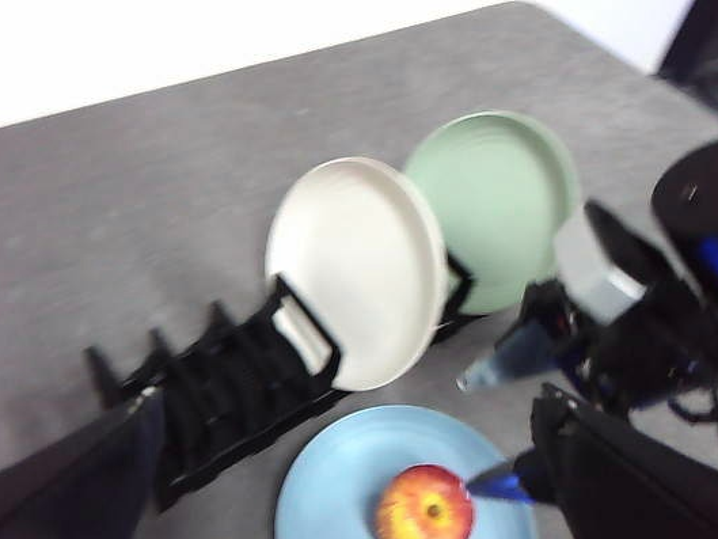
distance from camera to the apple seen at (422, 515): 45.1 cm
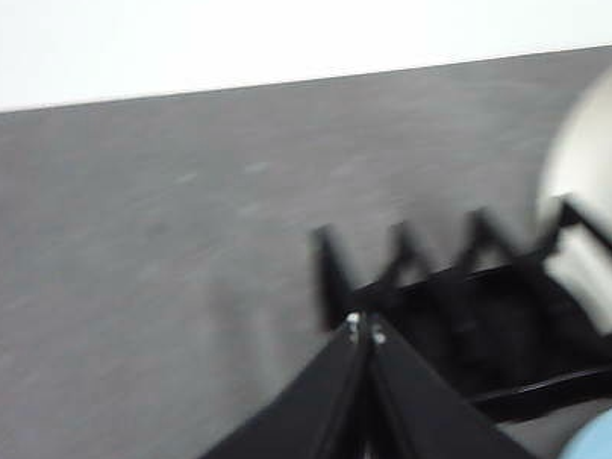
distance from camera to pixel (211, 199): 62.0 cm
